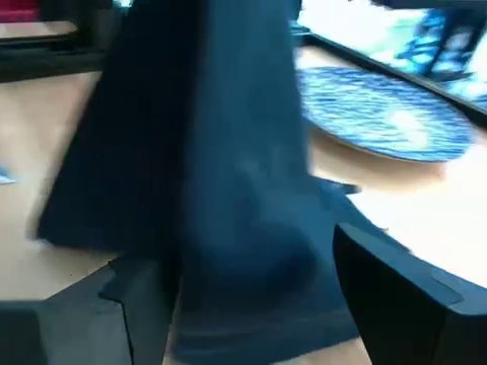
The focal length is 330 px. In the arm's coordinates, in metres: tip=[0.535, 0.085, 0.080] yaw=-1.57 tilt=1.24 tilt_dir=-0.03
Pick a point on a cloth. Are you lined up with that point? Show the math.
Cloth: at (234, 203)
Spot straight below the gripper: (265, 240)
Gap right in the image ≈ -0.012 m
Gap up in the image ≈ -0.003 m
Image right, in the arm's axes = (cos(yaw), sin(yaw)) = (cos(-1.57), sin(-1.57)) = (0.001, -1.000)
Image up, in the arm's axes = (-sin(yaw), cos(yaw)) = (1.000, 0.001)
Move = gap right × image right + gap up × image up = -0.012 × (0.001, -1.000) + (-0.003) × (1.000, 0.001) = (-0.003, 0.012) m
Goal = tip + move = (0.535, 0.085) + (-0.003, 0.012) = (0.532, 0.097) m
Distance to move = √((-0.003)² + 0.012²) = 0.012 m
Lined up (within 0.02 m)? 0.012 < 0.02, so yes
